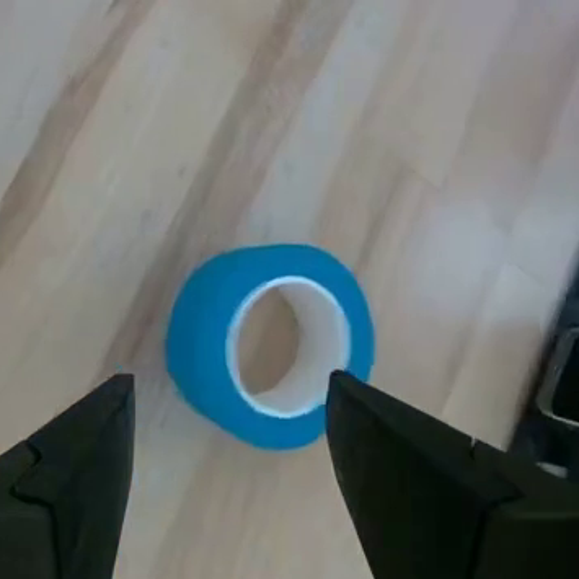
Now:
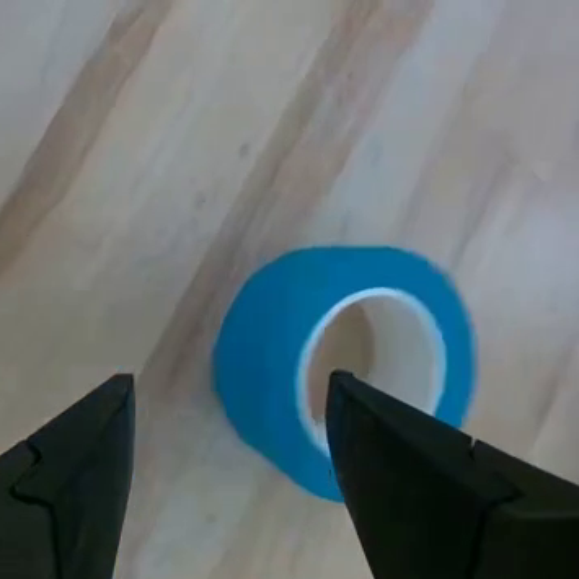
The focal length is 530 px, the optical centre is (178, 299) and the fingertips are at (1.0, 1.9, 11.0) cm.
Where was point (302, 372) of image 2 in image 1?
[232, 346]
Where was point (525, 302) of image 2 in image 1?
[426, 286]
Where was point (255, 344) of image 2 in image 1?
[193, 326]
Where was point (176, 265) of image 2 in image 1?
[129, 268]
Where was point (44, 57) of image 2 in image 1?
[14, 113]
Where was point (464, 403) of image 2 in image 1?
[368, 367]
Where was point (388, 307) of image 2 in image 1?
[300, 291]
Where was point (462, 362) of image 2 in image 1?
[364, 333]
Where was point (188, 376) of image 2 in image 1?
[143, 357]
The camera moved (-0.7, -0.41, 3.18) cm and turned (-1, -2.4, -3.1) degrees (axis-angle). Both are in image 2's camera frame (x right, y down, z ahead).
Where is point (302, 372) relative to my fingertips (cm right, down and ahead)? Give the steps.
Same point in image 1: (232, 346)
Lens distortion: small
With the camera's turn undone = (232, 346) rotated by (1, 2.4, 3.1) degrees = (252, 340)
Parallax in x = 252 - 302 = -50 px
Pixels from centre = 252 - 178 = 74 px
Depth = (focal length × move right - pixels from centre × move ahead) / parallax = (530 × (-0.7) - 74 × 3.18) / (-50) = (-371 - 235.32) / (-50) = -606.32 / (-50) = 12.1 cm
Right of the camera = (x - centre x) × depth / focal length = (302 - 178) × 12.1 / 530 = 2.8 cm
Down from the camera = (y - centre y) × depth / focal length = (372 - 299) × 12.1 / 530 = 1.7 cm
From the fingertips = (right, down, depth) - fingertips = (2.8, 1.7, 12.1) - (1.0, 1.9, 11.0) = (1.8, -0.2, 1.1) cm
Between the fingers? maybe
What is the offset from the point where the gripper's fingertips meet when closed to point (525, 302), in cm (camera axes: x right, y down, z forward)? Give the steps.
Same point in image 1: (426, 286)
Lens distortion: small
With the camera's turn undone = (426, 286) rotated by (1, 2.4, 3.1) degrees = (454, 291)
Parallax in x = 454 - 525 = -71 px
Pixels from centre = 454 - 178 = 276 px
Depth = (focal length × move right - pixels from centre × move ahead) / parallax = (530 × (-0.7) - 276 × 3.18) / (-71) = (-371 - 877.68) / (-71) = -1248.68 / (-71) = 17.6 cm
Right of the camera ≈ 11.7 cm
Down from the camera ≈ 0.1 cm
From the fingertips = (right, down, depth) - fingertips = (11.7, 0.1, 17.6) - (1.0, 1.9, 11.0) = (10.7, -1.8, 6.6) cm
Between the fingers? no
